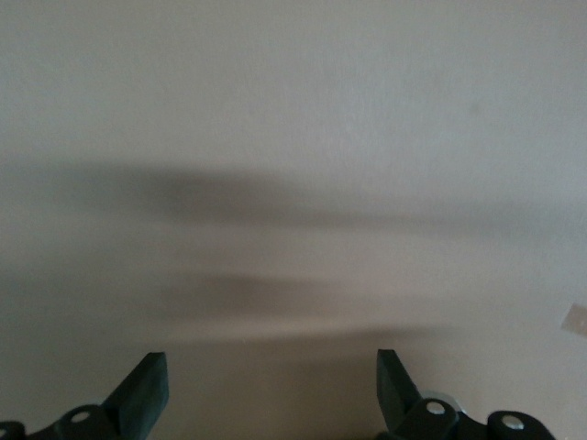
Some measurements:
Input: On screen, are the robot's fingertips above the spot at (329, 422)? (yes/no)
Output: Yes.
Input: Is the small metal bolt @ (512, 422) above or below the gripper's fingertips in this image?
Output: Below.
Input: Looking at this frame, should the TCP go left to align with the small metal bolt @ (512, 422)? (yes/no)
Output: No.
